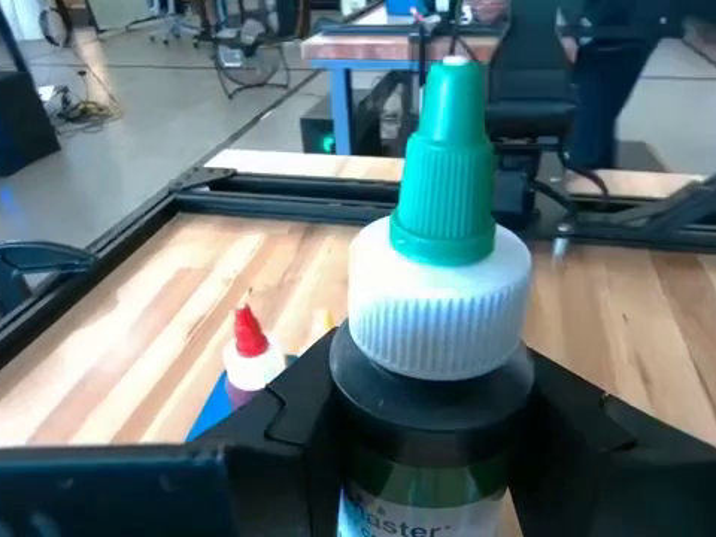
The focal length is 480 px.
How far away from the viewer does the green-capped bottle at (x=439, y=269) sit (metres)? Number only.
0.071
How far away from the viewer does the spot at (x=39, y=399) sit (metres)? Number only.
0.347
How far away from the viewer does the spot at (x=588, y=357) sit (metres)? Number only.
0.340
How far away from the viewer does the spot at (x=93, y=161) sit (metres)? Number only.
3.090
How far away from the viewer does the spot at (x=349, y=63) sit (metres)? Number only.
1.421
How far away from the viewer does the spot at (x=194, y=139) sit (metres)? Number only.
3.325
